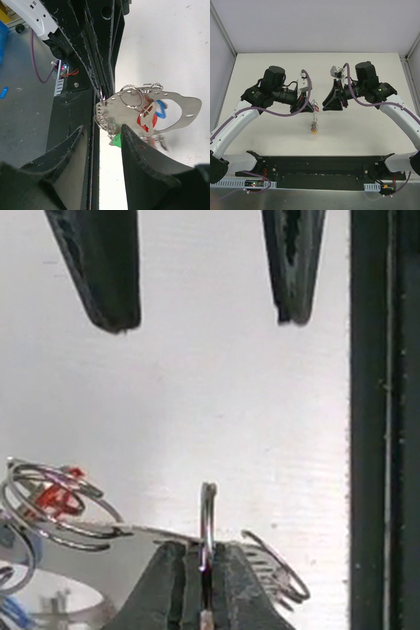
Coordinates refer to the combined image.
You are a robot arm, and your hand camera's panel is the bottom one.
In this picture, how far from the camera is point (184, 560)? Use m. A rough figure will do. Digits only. 0.13
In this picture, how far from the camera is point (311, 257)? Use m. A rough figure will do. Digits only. 0.14
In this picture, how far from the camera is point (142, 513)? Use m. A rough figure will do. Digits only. 0.41
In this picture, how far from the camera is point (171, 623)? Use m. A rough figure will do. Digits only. 0.10
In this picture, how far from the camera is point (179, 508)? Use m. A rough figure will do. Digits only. 0.41
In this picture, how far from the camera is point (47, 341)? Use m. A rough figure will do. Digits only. 0.43
